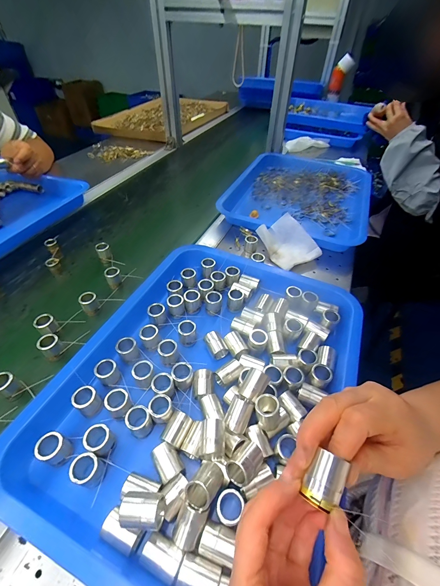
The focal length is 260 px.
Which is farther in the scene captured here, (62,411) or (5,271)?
(5,271)

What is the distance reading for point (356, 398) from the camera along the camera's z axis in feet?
0.617

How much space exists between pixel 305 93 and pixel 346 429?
1.484m

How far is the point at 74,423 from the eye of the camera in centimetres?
27.4

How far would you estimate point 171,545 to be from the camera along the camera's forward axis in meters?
0.209

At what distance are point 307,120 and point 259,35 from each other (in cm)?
69.5

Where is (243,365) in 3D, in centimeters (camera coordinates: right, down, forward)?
(2.8, 8.7, 31.6)

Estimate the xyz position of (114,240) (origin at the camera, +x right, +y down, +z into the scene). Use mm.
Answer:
(-209, -104, 524)

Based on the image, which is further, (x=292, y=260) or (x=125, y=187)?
(x=125, y=187)

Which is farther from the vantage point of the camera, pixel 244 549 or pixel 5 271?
pixel 5 271

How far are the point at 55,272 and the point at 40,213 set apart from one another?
21.2 cm

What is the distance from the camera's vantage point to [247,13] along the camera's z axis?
0.606m

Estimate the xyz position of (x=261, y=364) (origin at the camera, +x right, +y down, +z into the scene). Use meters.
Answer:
(0.050, 0.086, 0.317)

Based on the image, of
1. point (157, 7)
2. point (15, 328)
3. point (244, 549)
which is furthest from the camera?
point (157, 7)

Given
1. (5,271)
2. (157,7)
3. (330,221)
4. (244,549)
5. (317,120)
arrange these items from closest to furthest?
(244,549)
(5,271)
(330,221)
(157,7)
(317,120)

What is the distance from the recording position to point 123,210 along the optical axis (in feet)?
1.976

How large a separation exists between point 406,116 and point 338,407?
0.839 meters

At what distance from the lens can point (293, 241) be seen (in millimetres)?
489

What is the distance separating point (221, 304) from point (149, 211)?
0.335 m

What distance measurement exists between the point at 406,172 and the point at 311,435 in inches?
30.92

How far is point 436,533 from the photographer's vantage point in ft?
0.575

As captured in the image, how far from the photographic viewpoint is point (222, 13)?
62.9 cm

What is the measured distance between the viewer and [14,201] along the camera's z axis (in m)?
0.612
